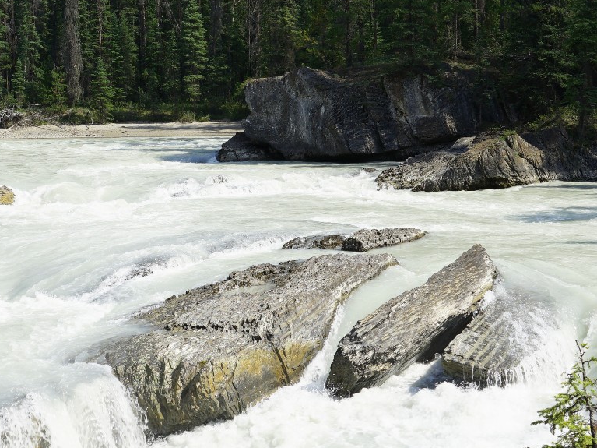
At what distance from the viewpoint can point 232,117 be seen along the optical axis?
48.7m

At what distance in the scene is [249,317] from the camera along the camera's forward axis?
10109 millimetres

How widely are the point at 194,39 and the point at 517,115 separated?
25.3 metres

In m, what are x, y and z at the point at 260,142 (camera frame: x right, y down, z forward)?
(-1.59, -3.28, 31.99)

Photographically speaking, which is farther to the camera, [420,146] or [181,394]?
[420,146]

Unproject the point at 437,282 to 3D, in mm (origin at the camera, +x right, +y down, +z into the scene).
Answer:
(1891, 783, 11529)

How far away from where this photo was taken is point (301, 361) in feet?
32.8

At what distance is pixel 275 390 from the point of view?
9617 mm

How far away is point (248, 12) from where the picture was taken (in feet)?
164

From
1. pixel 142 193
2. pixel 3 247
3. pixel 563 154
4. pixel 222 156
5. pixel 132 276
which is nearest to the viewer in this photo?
pixel 132 276

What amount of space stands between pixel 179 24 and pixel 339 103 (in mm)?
24748

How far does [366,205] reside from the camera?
20.9m

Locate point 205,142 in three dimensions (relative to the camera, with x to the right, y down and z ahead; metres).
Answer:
(-4.46, -3.85, 37.40)

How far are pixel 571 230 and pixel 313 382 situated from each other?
366 inches

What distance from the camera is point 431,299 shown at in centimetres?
1089

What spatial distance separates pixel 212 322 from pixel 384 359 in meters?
2.13

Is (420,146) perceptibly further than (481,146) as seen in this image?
Yes

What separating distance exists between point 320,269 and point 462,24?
26686mm

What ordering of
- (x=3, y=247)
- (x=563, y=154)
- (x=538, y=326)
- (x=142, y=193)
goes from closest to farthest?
(x=538, y=326)
(x=3, y=247)
(x=142, y=193)
(x=563, y=154)

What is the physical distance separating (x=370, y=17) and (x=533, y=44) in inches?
474

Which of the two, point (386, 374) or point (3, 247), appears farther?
point (3, 247)

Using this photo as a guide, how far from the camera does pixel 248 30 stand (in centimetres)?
5012

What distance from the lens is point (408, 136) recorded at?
30606 millimetres
